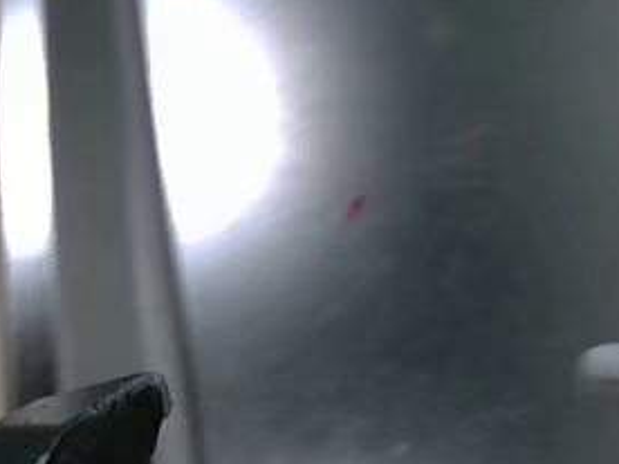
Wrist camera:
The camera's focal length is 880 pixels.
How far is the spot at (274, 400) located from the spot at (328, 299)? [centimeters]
about 2.5 centimeters

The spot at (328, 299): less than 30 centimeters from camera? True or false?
true

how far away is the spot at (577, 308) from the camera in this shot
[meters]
about 0.179 meters

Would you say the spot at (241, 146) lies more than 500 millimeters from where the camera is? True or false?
false

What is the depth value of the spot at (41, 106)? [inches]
about 7.4 inches

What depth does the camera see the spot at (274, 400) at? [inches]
about 6.7 inches

